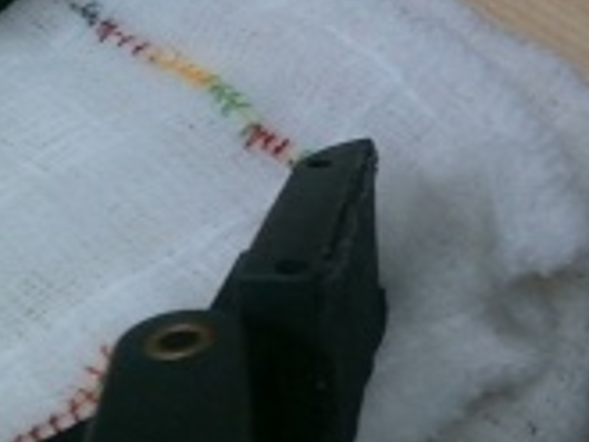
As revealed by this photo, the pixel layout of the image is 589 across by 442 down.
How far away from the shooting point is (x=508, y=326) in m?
0.087

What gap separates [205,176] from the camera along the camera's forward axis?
101 millimetres

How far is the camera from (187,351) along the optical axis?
6.7 cm

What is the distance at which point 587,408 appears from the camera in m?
0.098

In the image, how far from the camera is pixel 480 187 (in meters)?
0.091

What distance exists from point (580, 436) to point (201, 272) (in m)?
0.052

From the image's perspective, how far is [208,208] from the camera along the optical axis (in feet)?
0.324

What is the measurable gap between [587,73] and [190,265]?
0.069m

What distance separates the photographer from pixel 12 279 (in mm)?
101

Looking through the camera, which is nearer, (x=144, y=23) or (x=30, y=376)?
(x=30, y=376)

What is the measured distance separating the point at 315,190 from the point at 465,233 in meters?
0.021

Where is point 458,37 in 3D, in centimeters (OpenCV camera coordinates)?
(2.2, -2.5, 10.2)

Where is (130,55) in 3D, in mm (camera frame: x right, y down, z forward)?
(-22, -23, 112)

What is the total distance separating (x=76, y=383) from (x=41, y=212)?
0.022 m

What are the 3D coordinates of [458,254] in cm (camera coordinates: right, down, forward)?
(1.9, 0.4, 9.0)

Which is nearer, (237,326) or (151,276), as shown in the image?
(237,326)

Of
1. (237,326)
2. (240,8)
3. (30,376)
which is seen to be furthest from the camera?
(240,8)

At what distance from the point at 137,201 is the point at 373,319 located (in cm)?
3.5

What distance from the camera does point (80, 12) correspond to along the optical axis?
0.123 meters

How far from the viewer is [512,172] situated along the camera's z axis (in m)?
0.090

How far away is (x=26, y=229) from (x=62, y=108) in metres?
0.017

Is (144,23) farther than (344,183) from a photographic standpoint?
Yes

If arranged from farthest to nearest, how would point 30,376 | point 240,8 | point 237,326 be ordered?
1. point 240,8
2. point 30,376
3. point 237,326
